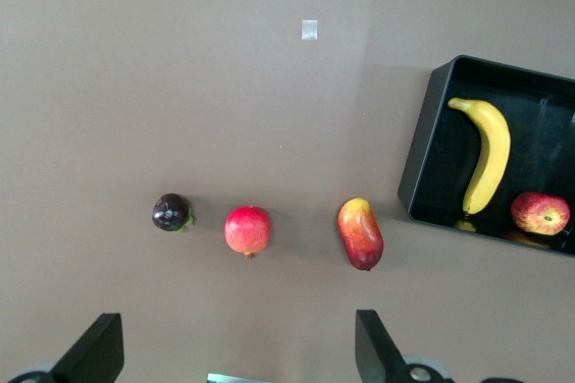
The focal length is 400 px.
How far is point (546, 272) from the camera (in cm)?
67.8
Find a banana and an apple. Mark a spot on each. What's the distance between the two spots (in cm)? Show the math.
Banana: pixel (490, 123), depth ~ 60.2 cm
Apple: pixel (540, 213), depth ~ 59.8 cm
Offset across the image ~ 15.6 cm
Depth offset = 60.2 - 59.8 = 0.4 cm
Total distance = sqrt(offset across the image**2 + depth offset**2) = sqrt(15.6**2 + 0.4**2) = 15.6 cm
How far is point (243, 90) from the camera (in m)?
0.648
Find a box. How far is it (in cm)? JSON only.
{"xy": [544, 106], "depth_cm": 63.0}
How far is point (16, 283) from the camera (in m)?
0.734
